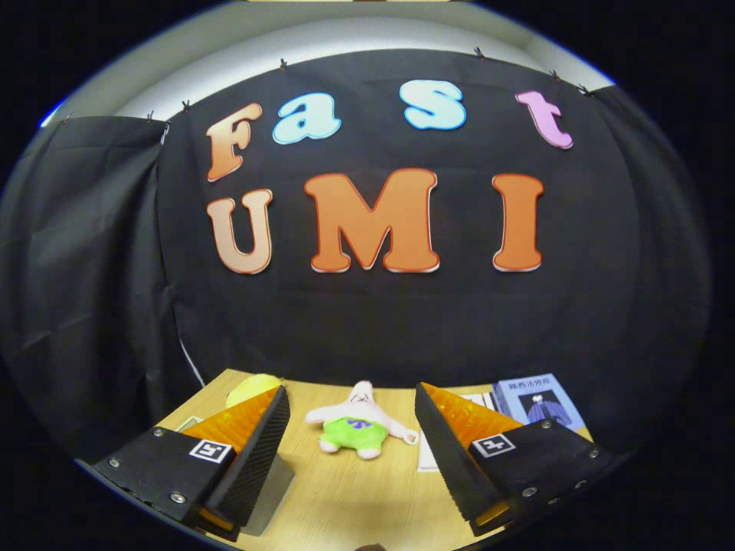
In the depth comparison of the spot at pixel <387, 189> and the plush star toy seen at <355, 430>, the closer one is the plush star toy seen at <355, 430>.
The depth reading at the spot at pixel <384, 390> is 65 cm.
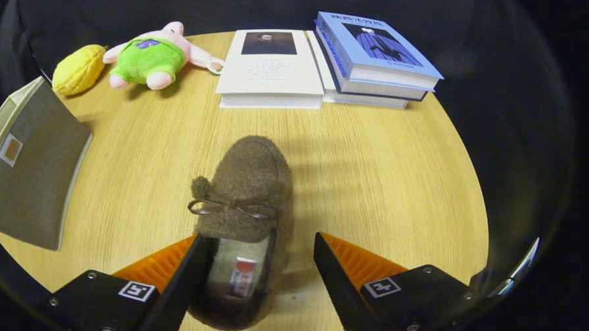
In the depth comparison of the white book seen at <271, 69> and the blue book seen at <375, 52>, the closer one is the blue book.
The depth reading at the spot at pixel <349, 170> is 29 cm.
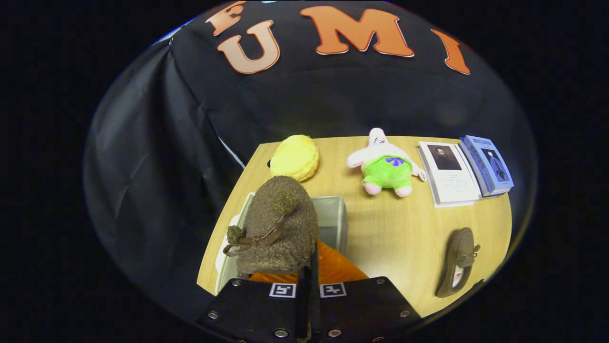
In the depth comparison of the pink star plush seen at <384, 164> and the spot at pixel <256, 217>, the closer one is the spot at pixel <256, 217>.
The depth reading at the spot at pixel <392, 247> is 29 cm.
